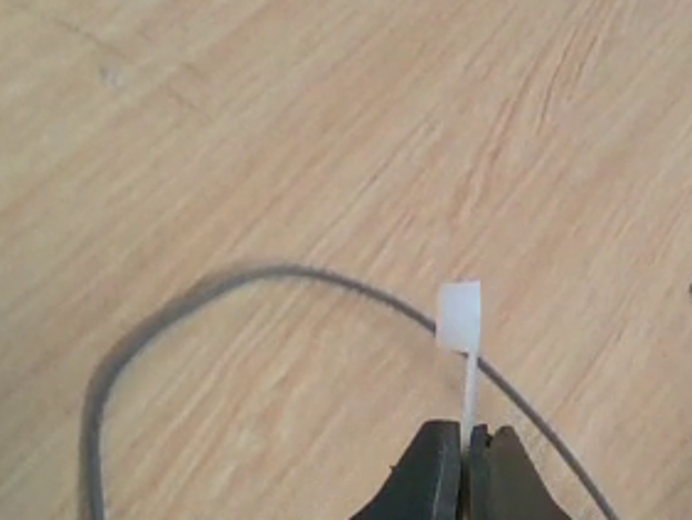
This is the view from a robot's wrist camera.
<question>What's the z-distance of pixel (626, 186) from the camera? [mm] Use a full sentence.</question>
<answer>The image puts pixel (626, 186) at a depth of 356 mm.</answer>
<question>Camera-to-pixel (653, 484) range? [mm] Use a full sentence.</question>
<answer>From where the picture was taken, pixel (653, 484) is about 278 mm away.</answer>
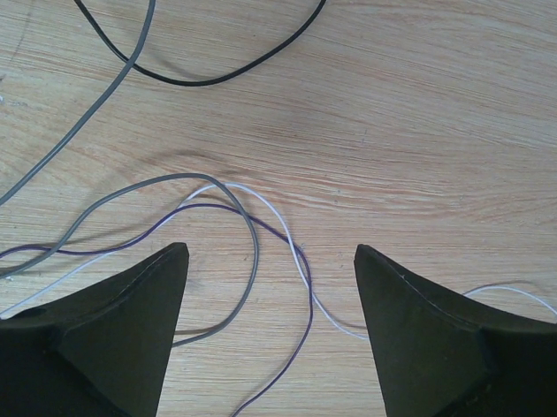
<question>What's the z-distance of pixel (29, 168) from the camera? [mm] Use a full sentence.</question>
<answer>The image puts pixel (29, 168) at a depth of 189 mm.</answer>
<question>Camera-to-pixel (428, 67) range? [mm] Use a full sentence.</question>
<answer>From where the picture was taken, pixel (428, 67) is about 223 mm away.</answer>
